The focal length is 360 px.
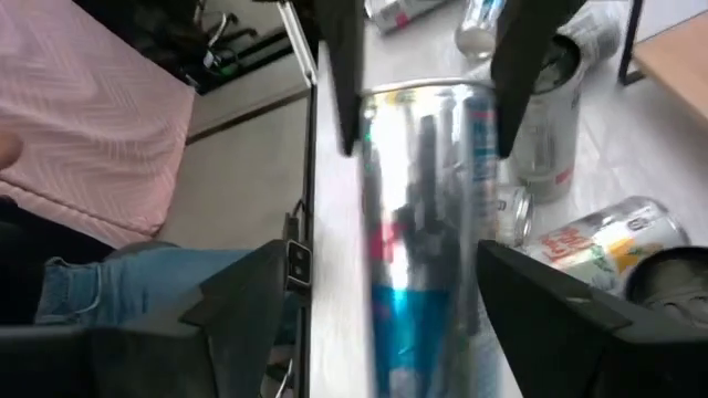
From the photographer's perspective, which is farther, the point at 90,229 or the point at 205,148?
the point at 205,148

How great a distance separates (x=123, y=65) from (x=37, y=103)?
0.550m

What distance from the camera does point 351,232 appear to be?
1.408 feet

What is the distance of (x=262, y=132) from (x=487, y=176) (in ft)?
6.079

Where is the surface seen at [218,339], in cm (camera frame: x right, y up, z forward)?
(-2.3, -2.4, 6.1)

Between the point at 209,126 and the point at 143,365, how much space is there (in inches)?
89.82

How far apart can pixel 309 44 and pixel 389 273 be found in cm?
57.1

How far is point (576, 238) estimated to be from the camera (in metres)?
0.268

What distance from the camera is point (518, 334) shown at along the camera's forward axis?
0.087 meters

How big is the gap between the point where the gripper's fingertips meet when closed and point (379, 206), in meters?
0.032

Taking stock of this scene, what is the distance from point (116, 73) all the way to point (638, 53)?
7.594 ft

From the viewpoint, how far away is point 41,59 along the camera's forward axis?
1.619 metres

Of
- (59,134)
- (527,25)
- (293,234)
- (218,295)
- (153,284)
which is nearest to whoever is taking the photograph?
(218,295)

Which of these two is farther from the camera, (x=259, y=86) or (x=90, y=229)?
(x=259, y=86)

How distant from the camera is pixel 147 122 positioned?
203.0 centimetres

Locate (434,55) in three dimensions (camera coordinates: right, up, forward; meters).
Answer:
(0.115, 0.200, 0.499)

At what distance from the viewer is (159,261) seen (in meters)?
0.678

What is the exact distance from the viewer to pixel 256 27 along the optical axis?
2.194 metres

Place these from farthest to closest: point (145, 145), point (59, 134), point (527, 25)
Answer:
1. point (145, 145)
2. point (59, 134)
3. point (527, 25)

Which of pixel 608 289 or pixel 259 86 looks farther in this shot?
pixel 259 86

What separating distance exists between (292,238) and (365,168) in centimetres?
28.7

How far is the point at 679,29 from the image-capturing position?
31.2 centimetres

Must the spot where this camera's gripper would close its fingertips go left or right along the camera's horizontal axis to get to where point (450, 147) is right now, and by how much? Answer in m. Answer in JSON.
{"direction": "right", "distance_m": 0.023}

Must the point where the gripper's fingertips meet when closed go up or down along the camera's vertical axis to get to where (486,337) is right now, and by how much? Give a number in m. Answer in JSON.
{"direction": "down", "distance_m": 0.033}

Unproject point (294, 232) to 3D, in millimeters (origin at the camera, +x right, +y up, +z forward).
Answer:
(-67, -40, 424)

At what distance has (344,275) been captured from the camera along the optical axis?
0.407 m

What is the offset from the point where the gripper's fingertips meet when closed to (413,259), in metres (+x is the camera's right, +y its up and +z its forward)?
(0.012, -0.003, 0.021)
